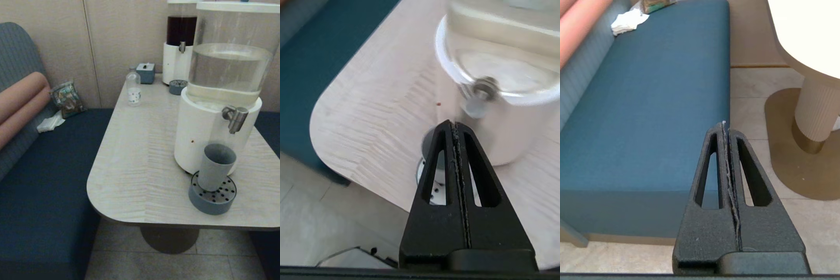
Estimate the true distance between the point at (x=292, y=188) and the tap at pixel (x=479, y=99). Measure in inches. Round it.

53 inches.

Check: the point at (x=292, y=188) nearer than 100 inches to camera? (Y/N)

Y.

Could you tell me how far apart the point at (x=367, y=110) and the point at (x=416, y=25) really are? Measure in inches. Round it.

12 inches.

